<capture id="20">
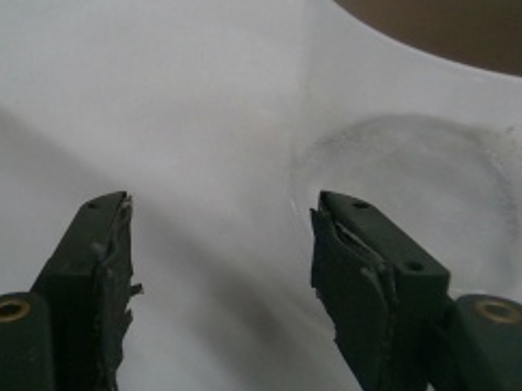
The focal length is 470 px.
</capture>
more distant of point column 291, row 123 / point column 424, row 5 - Point column 291, row 123
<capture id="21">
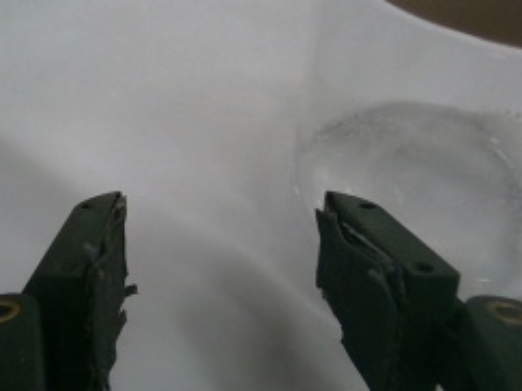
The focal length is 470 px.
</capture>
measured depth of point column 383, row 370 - 3 inches
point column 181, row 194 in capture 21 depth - 6 inches
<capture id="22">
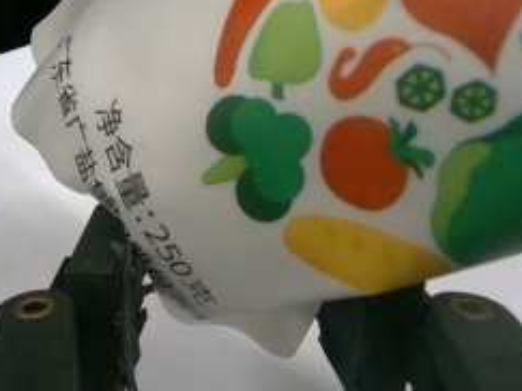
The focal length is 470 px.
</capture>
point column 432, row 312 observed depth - 3 inches
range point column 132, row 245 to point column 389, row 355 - 2 inches
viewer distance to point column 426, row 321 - 3 inches
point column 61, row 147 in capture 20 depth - 7 inches
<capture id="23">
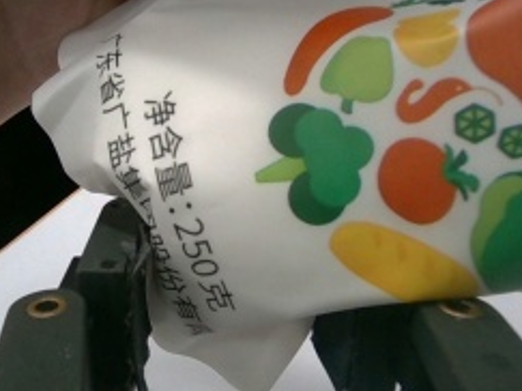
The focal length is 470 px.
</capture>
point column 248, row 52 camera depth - 3 inches
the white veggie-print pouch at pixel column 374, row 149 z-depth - 3 inches
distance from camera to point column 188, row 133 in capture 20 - 7 inches
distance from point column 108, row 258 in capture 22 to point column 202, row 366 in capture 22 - 3 inches
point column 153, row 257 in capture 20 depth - 6 inches
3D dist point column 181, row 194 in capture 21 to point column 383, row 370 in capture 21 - 4 inches
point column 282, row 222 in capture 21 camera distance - 6 inches
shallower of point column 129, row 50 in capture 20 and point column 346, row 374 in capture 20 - Point column 346, row 374 in capture 20
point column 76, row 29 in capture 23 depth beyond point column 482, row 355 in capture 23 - 2 inches
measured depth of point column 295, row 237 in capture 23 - 3 inches
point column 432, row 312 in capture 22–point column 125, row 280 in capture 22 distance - 2 inches
